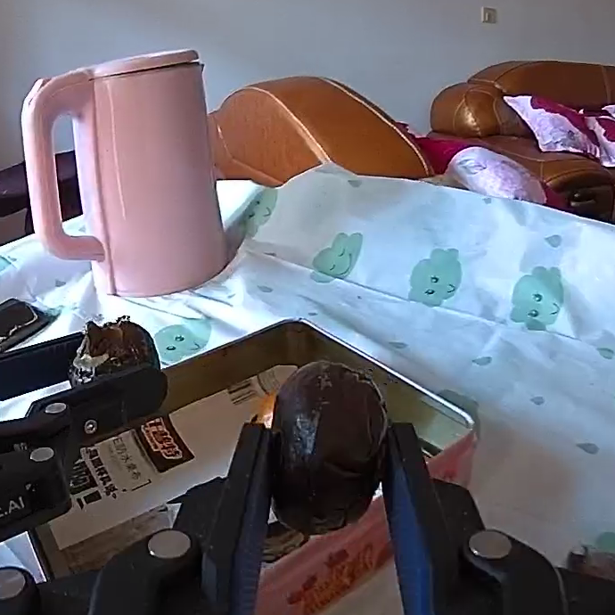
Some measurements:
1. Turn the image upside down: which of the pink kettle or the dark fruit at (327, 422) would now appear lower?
The pink kettle
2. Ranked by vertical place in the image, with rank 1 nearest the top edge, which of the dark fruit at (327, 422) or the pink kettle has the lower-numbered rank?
The pink kettle
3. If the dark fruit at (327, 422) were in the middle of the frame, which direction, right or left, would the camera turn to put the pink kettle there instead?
Left
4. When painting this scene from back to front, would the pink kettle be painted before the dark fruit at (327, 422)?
Yes
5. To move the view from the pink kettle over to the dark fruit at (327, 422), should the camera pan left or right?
Right
